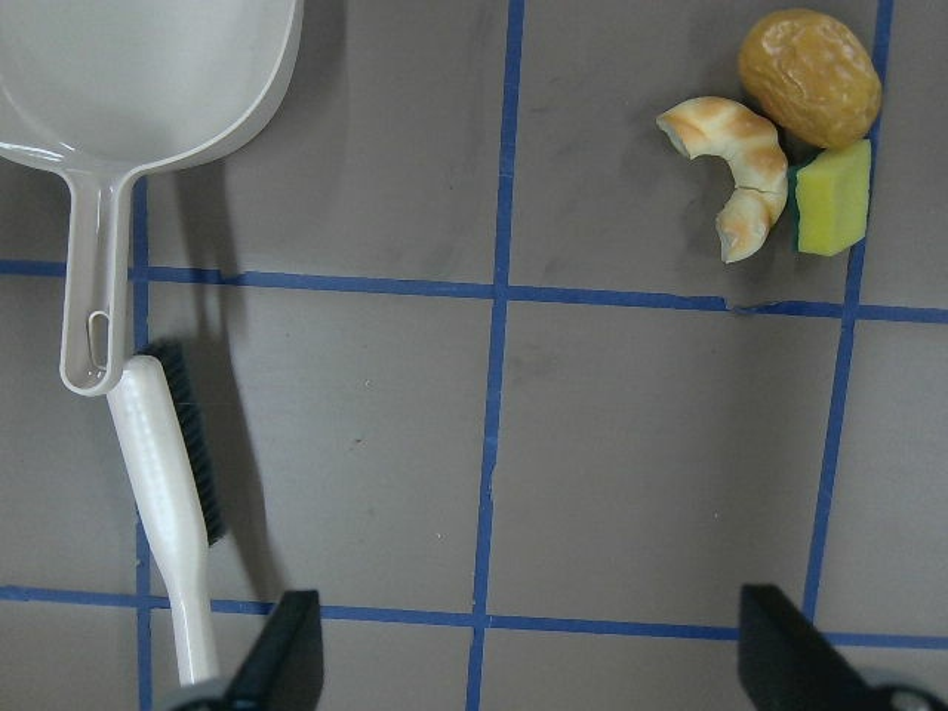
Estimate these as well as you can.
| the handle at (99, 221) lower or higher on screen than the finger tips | higher |
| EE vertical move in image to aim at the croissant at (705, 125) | up |
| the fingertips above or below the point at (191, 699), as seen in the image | above |
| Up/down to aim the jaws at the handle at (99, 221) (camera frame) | up |
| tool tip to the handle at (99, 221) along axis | 0.243m |
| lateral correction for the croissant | 0.126m to the right |
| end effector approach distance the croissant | 0.281m |
